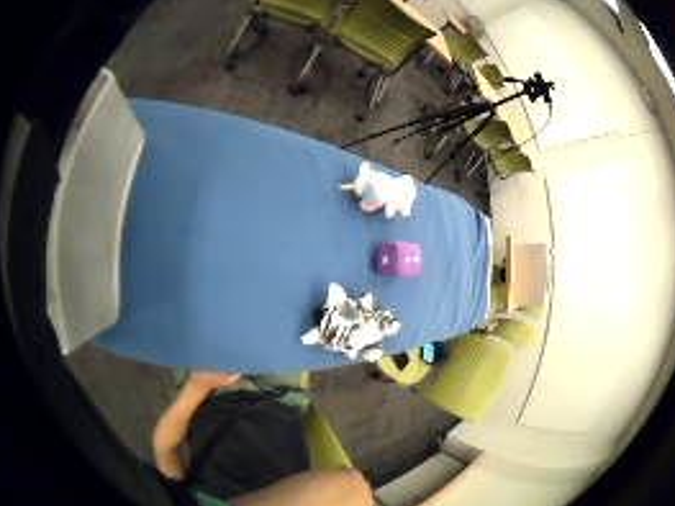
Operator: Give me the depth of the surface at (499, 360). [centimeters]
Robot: 78.4cm
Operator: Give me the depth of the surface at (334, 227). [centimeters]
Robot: 38.0cm
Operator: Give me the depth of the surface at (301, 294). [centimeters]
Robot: 34.7cm
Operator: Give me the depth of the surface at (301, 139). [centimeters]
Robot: 34.9cm
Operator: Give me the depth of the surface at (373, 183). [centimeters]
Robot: 36.1cm
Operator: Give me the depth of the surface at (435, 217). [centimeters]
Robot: 53.7cm
